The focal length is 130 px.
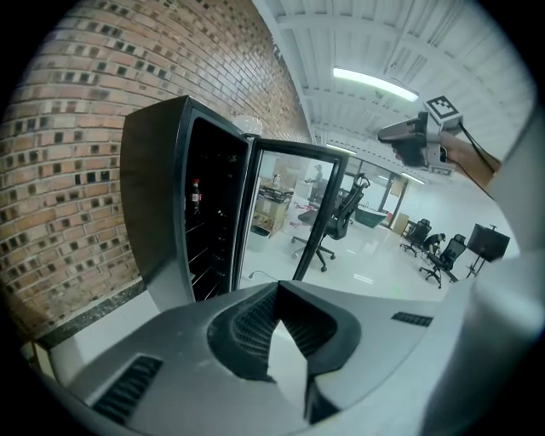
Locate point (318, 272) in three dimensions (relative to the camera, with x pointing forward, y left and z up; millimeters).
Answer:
(1404, -504, -702)

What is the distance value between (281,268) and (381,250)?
2.592 m

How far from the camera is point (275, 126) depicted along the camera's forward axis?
5.510 ft

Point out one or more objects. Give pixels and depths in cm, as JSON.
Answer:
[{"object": "fridge", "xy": [166, 196], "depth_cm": 24.5}]

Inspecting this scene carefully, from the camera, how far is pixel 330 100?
86.64 inches

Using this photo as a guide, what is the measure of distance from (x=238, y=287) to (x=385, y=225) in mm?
5992

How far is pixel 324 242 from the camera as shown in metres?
2.220

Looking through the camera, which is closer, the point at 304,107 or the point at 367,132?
the point at 304,107

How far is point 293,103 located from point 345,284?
9.546 ft

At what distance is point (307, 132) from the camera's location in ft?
11.777

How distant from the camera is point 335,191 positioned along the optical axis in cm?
40.4

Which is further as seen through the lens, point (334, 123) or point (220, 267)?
point (334, 123)

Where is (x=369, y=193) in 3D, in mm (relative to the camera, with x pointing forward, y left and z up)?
(4913, -4110, 829)

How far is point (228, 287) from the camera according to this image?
0.774 meters

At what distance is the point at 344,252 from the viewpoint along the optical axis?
2025 mm

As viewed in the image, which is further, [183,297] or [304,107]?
[304,107]

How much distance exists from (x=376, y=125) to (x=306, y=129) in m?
1.969

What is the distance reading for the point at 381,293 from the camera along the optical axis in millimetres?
1215
